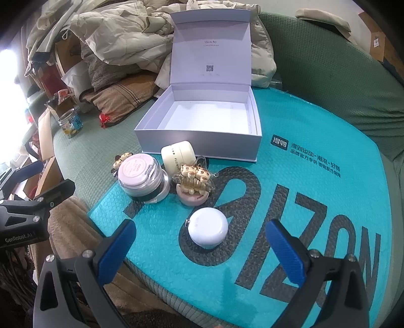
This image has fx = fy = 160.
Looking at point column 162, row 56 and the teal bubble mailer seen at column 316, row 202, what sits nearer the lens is the teal bubble mailer seen at column 316, row 202.
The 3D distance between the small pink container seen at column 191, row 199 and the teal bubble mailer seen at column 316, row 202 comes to 20.9 centimetres.
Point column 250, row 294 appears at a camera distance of 14.4 centimetres.
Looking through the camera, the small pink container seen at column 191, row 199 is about 21.1 centimetres away.
